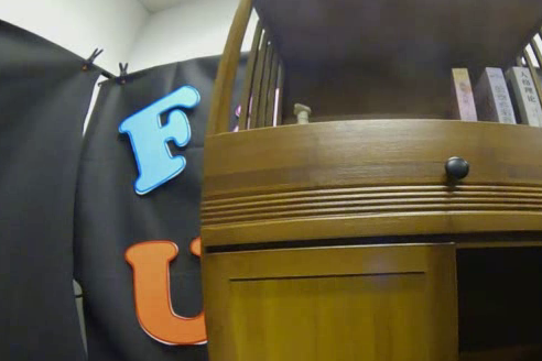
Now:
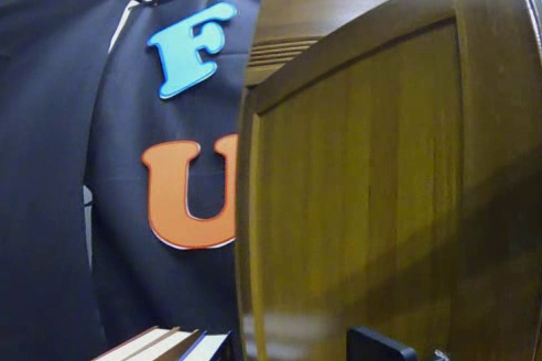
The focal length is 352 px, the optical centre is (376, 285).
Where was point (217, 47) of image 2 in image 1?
[185, 140]
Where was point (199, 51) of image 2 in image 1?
[168, 143]
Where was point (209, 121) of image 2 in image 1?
[183, 219]
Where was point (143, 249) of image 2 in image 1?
[134, 343]
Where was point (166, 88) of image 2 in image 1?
[141, 183]
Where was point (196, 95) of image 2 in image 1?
[169, 191]
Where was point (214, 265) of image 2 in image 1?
out of view
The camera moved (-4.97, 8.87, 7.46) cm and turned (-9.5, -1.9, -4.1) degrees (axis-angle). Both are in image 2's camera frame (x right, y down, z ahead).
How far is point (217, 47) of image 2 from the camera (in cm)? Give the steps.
In image 1: (185, 140)
Lens distortion: too large to triangulate
Depth by eye ≈ 60.9 cm
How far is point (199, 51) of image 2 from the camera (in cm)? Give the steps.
In image 1: (168, 143)
Lens distortion: too large to triangulate
Depth by eye ≈ 60.0 cm
